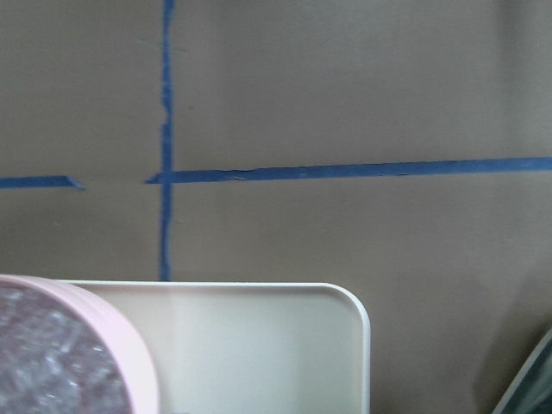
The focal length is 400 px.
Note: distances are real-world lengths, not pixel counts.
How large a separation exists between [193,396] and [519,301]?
0.865ft

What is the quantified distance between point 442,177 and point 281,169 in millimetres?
125

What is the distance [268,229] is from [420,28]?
0.198 m

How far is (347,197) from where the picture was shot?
31.6 centimetres

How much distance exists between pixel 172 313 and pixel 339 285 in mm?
137

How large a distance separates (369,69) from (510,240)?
0.170 metres

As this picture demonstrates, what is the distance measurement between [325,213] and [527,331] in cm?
17.4

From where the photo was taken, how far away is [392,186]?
312 millimetres

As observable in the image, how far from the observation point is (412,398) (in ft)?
1.005

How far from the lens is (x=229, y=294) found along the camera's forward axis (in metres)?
0.321

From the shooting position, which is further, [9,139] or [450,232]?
[9,139]

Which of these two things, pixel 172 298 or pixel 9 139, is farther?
pixel 9 139

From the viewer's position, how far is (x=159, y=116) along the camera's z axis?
0.333 m

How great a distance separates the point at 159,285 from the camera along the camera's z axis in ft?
1.065

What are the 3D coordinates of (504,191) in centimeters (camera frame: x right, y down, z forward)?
(17.3, -1.1, 30.3)

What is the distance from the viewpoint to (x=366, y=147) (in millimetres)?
315

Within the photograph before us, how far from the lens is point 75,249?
33.8 cm

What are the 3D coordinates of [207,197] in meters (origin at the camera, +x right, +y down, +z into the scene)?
(-0.057, -0.007, 0.327)

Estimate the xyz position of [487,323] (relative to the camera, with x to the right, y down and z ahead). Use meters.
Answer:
(0.160, 0.089, 0.302)

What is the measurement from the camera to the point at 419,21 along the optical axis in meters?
0.312

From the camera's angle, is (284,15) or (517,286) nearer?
(517,286)
